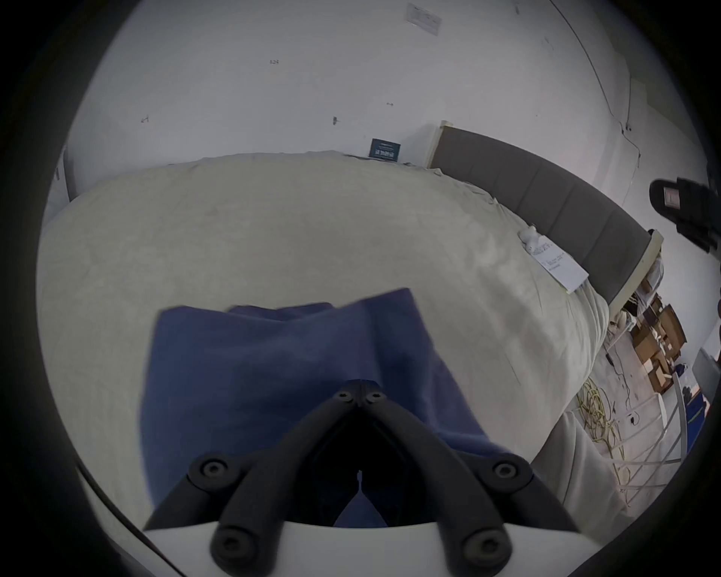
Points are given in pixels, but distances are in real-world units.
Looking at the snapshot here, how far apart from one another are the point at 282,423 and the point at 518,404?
0.219 metres

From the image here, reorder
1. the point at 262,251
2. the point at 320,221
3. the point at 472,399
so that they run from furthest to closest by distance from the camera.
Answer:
the point at 320,221, the point at 262,251, the point at 472,399

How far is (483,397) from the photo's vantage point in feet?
0.531

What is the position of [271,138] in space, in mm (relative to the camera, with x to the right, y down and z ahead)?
(-433, -728, 795)

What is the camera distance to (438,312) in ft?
0.755

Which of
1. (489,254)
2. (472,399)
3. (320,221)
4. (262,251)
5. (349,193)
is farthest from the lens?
(349,193)

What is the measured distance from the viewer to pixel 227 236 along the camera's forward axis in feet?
0.819

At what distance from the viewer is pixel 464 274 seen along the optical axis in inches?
11.96

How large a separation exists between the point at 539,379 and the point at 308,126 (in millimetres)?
1203

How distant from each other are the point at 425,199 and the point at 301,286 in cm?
48.2

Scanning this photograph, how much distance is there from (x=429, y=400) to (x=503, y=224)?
0.659 metres

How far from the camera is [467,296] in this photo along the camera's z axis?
26.4 centimetres

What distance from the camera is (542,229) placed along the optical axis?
547 millimetres

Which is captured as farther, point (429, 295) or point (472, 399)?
point (429, 295)

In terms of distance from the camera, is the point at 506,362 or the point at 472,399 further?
the point at 506,362

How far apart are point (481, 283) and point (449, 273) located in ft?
0.200

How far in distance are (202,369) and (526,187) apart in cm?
96.4

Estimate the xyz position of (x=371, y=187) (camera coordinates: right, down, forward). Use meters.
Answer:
(0.028, -0.275, 0.534)

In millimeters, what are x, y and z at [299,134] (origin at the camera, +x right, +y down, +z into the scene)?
(-304, -756, 834)

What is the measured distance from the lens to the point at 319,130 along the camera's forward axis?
2.801ft

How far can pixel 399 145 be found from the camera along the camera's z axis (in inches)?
40.94

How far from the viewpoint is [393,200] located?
48.0 centimetres

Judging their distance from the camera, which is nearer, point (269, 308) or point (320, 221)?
point (269, 308)
